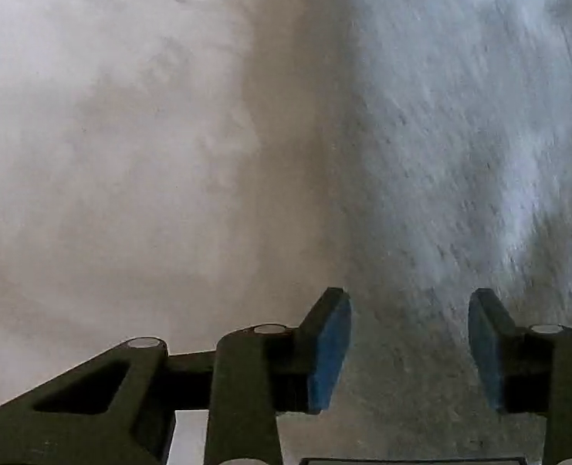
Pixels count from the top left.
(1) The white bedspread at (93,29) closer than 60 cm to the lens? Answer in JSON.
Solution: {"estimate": true}
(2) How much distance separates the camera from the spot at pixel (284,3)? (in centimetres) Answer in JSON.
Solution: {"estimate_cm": 25.9}
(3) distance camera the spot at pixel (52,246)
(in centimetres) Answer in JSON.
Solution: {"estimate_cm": 23.2}
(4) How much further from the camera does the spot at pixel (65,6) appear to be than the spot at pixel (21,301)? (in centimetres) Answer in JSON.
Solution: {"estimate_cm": 6.3}
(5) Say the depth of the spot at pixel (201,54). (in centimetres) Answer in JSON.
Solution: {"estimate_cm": 25.4}
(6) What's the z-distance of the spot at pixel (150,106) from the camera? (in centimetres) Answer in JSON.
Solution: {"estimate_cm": 24.7}
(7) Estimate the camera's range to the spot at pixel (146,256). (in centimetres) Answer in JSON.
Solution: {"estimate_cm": 22.2}
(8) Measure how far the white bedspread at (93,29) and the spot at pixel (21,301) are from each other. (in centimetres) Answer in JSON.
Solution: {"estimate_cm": 14.1}
